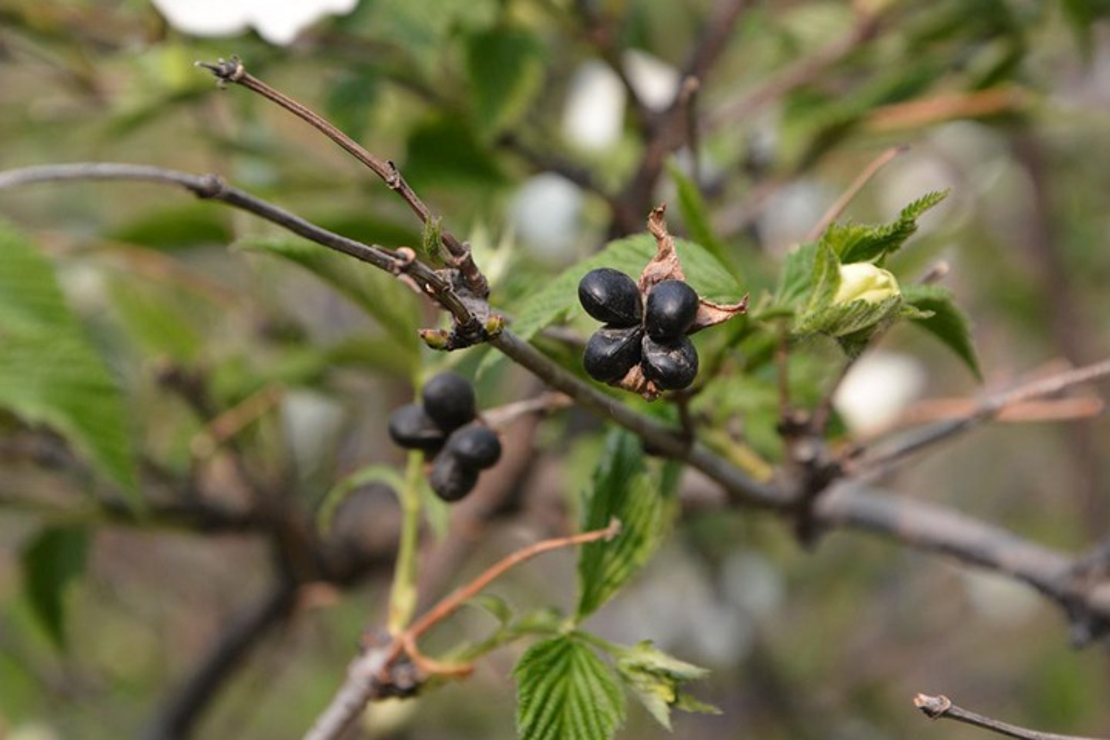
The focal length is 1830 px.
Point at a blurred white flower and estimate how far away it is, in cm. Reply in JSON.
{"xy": [879, 390], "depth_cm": 46.9}
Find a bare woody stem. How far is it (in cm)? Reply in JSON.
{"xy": [358, 153], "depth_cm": 20.6}
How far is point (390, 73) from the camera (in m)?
0.363
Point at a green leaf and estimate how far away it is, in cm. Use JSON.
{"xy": [632, 265], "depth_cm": 24.4}
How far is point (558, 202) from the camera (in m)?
0.518
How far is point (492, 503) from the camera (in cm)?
43.9
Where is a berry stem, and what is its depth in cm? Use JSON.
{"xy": [407, 549], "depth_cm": 28.0}
